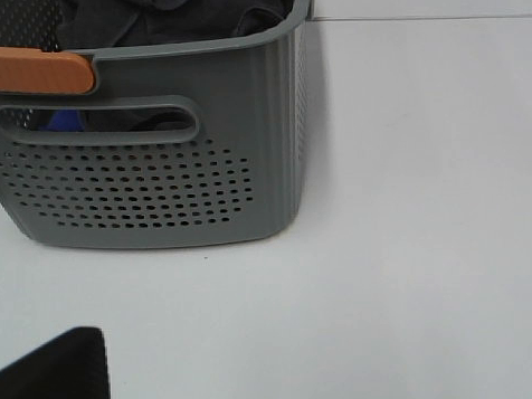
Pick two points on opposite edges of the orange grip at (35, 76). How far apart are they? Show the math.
Physical size ~ 2.4 cm
Edges: (35, 93), (37, 48)
Apparent size = sqrt((37 - 35)**2 + (93 - 48)**2) = 45 px
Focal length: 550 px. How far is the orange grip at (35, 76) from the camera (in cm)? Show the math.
Depth = focal length * physical size / apparent size = 550 * 2.4 / 45 = 29.3 cm
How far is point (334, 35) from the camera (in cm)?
65.8
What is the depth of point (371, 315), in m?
0.413
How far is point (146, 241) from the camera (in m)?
0.443
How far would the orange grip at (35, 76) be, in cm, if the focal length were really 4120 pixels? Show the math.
Depth = focal length * physical size / apparent size = 4120 * 2.4 / 45 = 219.7 cm
